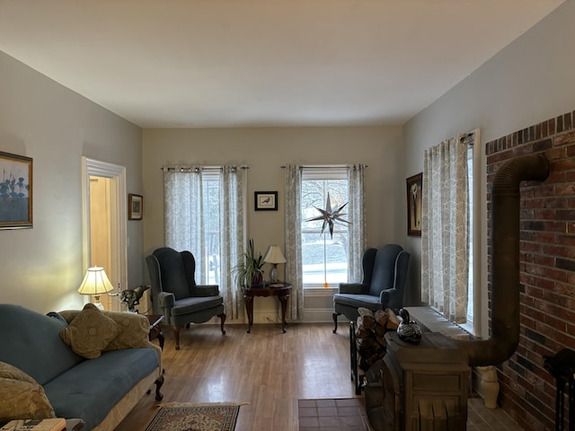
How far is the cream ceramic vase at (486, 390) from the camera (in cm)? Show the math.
Opposite edges: (487, 366), (491, 409)
Physical size ≈ 31.1 cm
Size in the image = √((491 − 487)² + (409 − 366)²) = 43 px
Focal length ≈ 370 px
Distance = focal length × physical size ÷ size in the image = 370 × 31.1 ÷ 43 = 267.6 cm
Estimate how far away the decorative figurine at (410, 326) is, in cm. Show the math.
Opposite edges: (399, 312), (420, 341)
Physical size ≈ 21.1 cm
Size in the image = √((420 − 399)² + (341 − 312)²) = 36 px
Distance = focal length × physical size ÷ size in the image = 370 × 21.1 ÷ 36 = 216.9 cm
